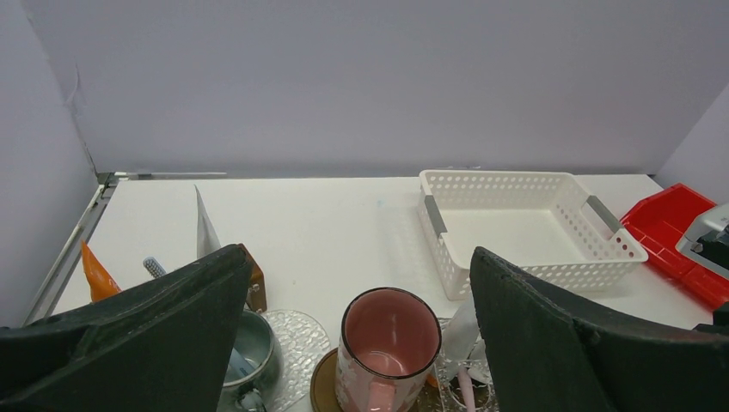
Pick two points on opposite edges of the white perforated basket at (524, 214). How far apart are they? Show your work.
Real span ≈ 30.4 cm
Edge pixels: (425, 234), (629, 234)
Span in the image = 629 - 425 = 204 px
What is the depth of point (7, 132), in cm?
44.3
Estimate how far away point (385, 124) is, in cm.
67.4
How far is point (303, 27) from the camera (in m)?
0.541
